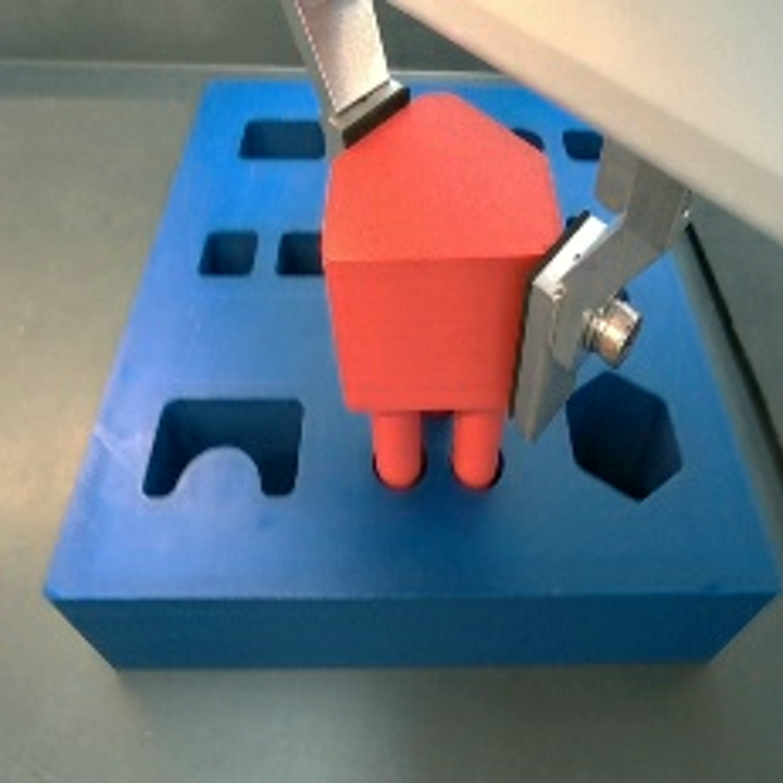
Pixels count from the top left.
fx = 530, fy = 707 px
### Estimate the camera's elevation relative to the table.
8.0 inches

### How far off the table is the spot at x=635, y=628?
1.2 inches

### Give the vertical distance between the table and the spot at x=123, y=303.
0.0 inches

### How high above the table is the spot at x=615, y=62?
6.6 inches

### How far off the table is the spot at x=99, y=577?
2.0 inches

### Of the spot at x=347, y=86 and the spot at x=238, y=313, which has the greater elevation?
the spot at x=347, y=86

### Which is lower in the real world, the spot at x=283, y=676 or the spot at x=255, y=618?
the spot at x=283, y=676

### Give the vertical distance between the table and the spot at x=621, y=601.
1.9 inches

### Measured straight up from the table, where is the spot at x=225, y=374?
2.0 inches

